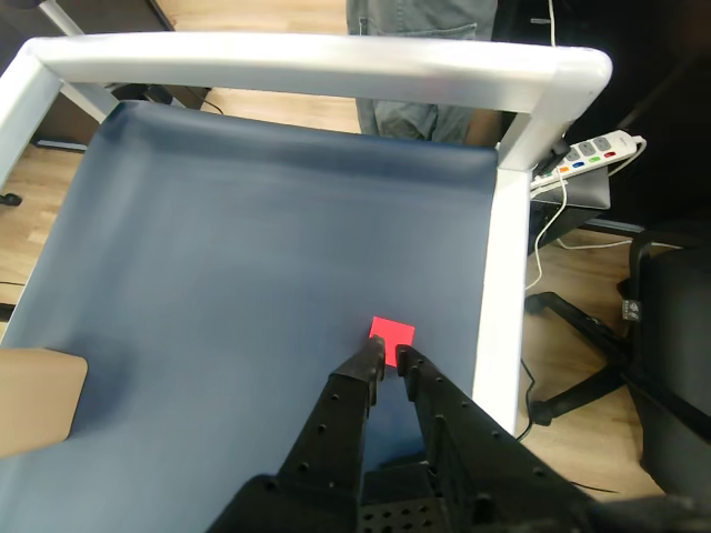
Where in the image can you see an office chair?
(666, 355)

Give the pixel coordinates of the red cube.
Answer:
[391, 330]

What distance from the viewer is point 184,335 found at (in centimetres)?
20.9

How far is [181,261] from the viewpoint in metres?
0.224

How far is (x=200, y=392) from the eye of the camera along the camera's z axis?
197 millimetres

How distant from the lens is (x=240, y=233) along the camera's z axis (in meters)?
0.227

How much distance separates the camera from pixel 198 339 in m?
0.207

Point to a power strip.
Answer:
(588, 149)

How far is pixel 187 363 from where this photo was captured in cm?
20.3
